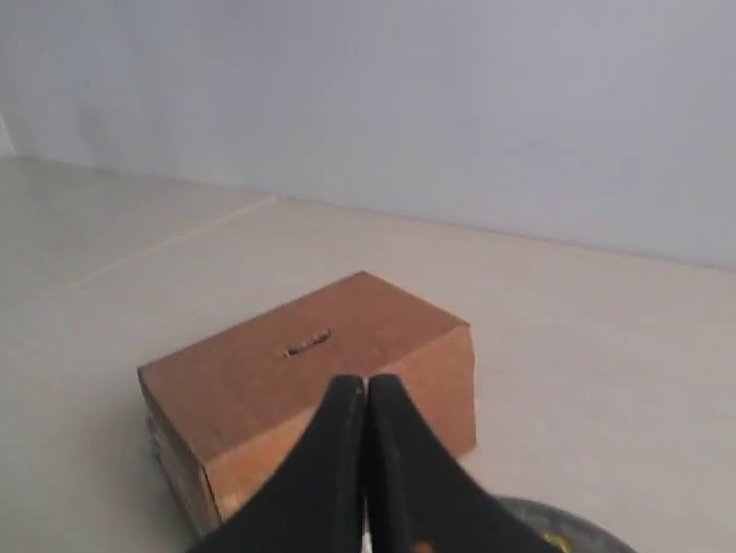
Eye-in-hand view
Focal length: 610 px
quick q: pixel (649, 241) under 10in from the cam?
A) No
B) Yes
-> A) No
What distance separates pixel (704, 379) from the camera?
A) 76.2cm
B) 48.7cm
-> B) 48.7cm
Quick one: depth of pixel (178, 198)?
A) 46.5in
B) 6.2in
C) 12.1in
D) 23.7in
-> A) 46.5in
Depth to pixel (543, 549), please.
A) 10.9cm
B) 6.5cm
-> B) 6.5cm
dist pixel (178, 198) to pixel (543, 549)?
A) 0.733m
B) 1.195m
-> B) 1.195m
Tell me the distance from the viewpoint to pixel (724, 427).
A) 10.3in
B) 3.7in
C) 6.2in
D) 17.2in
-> D) 17.2in
